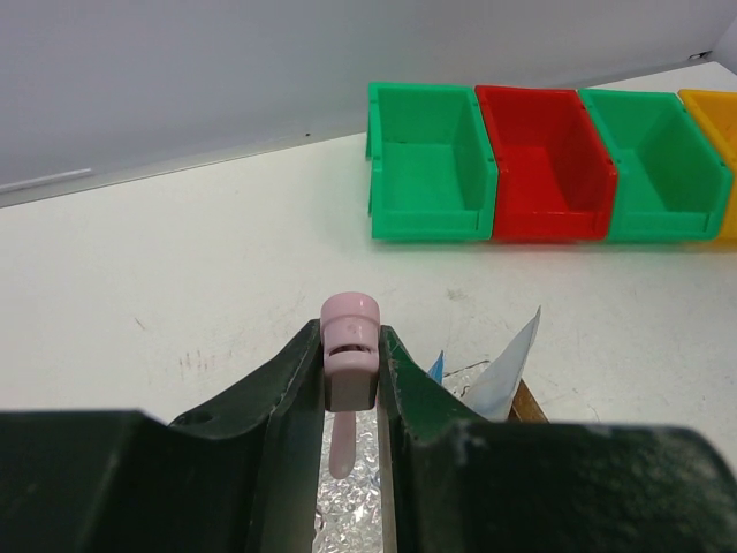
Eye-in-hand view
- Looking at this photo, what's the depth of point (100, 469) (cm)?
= 3.1
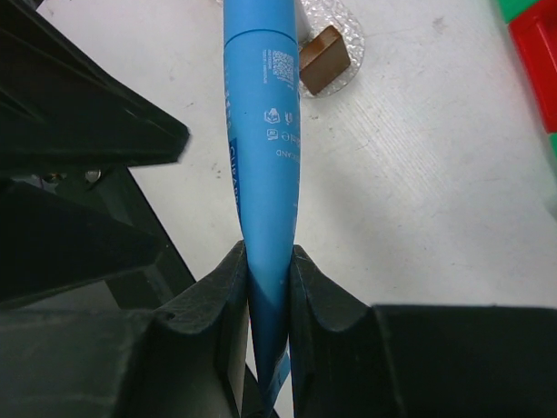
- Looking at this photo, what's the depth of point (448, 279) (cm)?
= 40.2
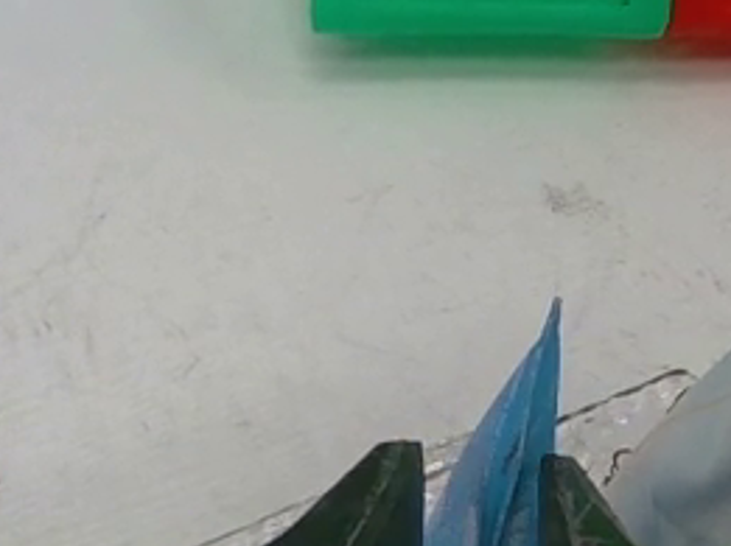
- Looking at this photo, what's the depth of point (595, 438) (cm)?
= 31.6
